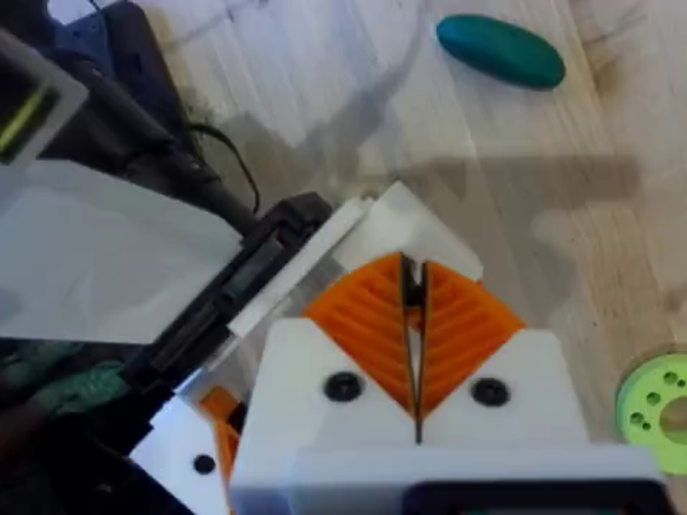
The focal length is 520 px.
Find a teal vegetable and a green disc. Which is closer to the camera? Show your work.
Teal vegetable: pixel (490, 43), depth ≈ 34.3 cm
Green disc: pixel (683, 412), depth ≈ 39.3 cm
Comparison: 34.3 < 39.3
Closer to the camera: teal vegetable
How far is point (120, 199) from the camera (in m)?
0.16
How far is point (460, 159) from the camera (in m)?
0.38
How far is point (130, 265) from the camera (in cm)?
17.1
